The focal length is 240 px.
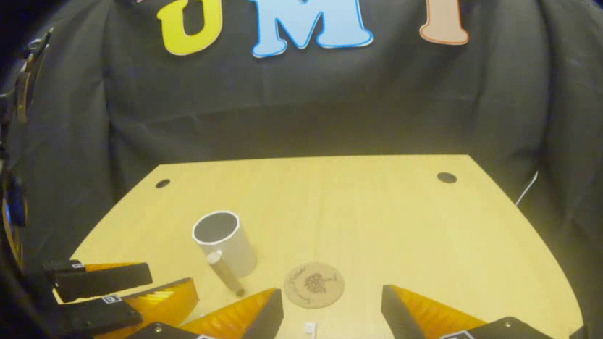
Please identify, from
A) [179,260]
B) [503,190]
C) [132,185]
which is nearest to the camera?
[179,260]

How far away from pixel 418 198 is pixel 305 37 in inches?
22.24

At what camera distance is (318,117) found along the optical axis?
666 mm

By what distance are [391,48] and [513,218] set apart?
56.7cm

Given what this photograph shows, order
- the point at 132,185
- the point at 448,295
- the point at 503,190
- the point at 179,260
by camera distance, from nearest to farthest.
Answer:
the point at 448,295 < the point at 179,260 < the point at 503,190 < the point at 132,185

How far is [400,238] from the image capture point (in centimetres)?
38.5

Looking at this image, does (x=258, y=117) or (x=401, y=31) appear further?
(x=258, y=117)

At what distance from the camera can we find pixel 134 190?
0.68 meters

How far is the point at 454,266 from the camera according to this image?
0.29 m

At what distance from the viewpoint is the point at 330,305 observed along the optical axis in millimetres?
280

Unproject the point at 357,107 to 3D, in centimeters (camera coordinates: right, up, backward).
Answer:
(15.3, 20.0, -62.2)

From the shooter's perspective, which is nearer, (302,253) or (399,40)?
(302,253)

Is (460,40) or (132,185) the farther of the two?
(132,185)

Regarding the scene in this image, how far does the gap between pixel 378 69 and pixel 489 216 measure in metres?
0.50

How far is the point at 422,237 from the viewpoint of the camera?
14.83 inches

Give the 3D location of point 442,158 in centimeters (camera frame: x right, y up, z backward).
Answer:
(45.1, 4.8, -65.1)

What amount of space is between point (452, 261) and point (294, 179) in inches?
17.83

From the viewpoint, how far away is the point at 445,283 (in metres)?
0.27

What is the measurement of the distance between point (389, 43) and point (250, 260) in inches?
25.34

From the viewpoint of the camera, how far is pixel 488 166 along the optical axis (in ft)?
1.93

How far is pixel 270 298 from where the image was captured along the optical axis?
12.5 cm

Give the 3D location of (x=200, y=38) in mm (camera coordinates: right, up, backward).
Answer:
(-357, 504, -611)

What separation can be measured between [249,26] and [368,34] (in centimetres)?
35.0
